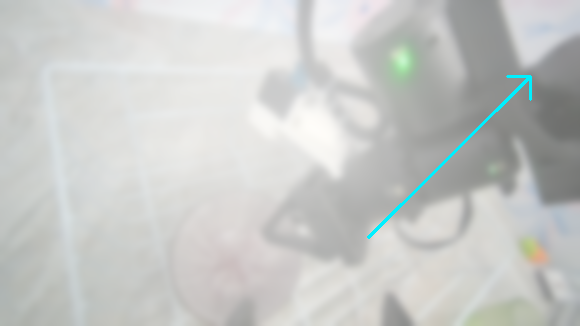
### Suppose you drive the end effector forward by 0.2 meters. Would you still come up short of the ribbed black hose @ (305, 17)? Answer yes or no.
no

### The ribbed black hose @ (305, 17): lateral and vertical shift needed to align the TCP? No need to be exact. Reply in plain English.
For a straight-on approach to the ribbed black hose @ (305, 17), shift the end effector 0.00 meters to the left and 0.09 meters up.

